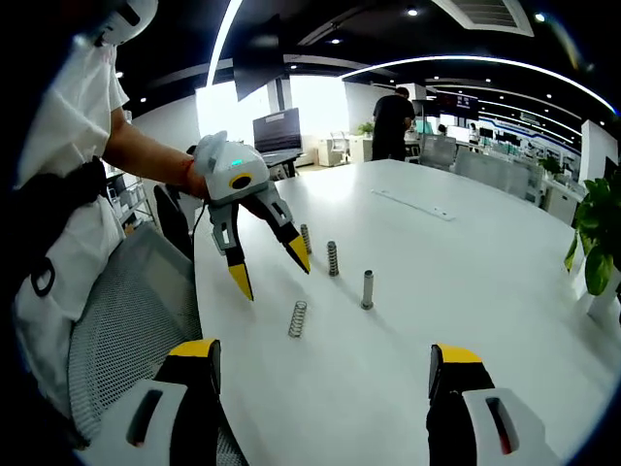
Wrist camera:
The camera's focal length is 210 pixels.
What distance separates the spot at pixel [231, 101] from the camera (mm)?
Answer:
Close to 3060 millimeters.
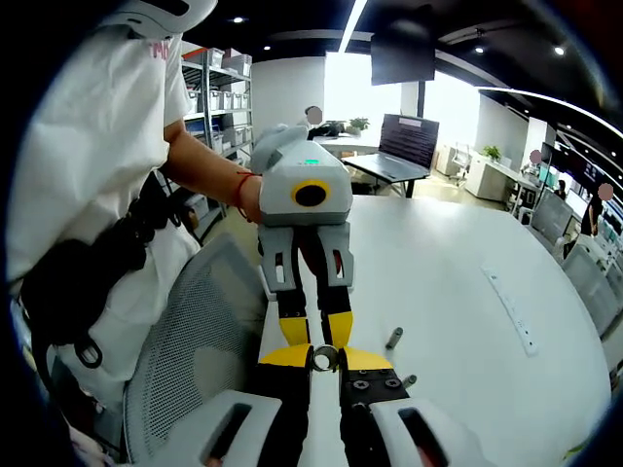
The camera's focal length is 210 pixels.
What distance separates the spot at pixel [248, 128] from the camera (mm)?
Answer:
Close to 2813 millimeters.
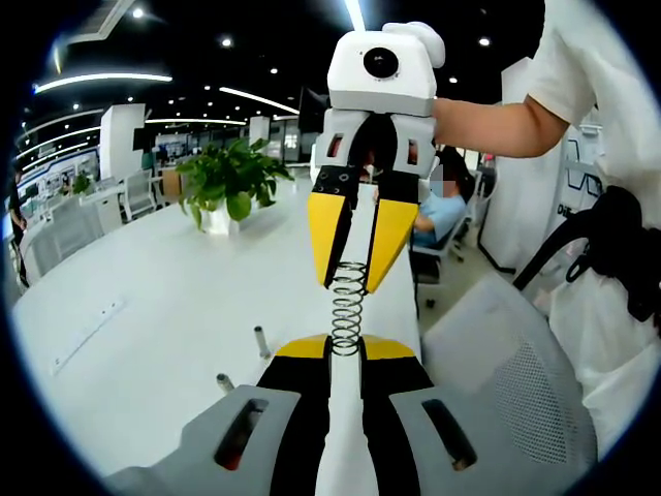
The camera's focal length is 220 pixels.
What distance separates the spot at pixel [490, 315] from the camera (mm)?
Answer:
Close to 216 millimeters.
